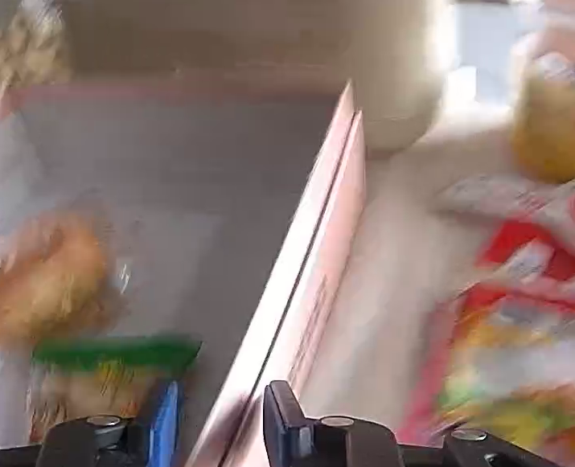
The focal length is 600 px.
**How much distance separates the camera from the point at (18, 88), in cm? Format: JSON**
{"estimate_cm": 29.3}

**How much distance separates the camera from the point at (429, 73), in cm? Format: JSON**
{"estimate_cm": 30.4}

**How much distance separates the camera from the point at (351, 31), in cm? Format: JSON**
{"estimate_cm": 28.0}

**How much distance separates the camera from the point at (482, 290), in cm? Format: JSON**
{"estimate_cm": 22.4}

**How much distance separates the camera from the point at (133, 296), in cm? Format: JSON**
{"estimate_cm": 25.2}

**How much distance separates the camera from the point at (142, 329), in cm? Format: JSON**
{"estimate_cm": 23.8}

